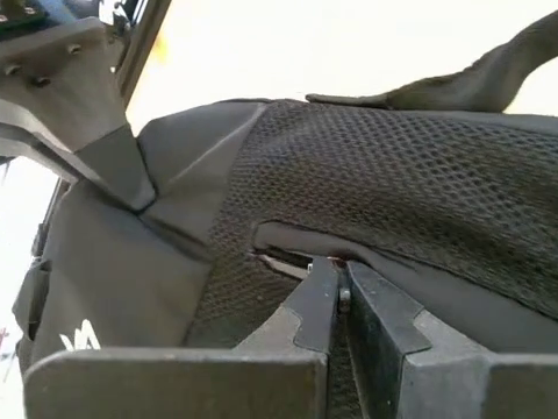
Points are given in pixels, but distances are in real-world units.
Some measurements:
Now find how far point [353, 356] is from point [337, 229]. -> about 4.5 cm
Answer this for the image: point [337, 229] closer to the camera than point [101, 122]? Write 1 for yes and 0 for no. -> 1
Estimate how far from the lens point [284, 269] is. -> about 13.0 cm
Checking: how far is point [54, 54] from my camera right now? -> about 16.9 cm
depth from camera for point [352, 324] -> about 8.6 cm
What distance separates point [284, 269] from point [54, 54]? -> about 13.8 cm
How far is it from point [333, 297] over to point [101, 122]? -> about 15.5 cm
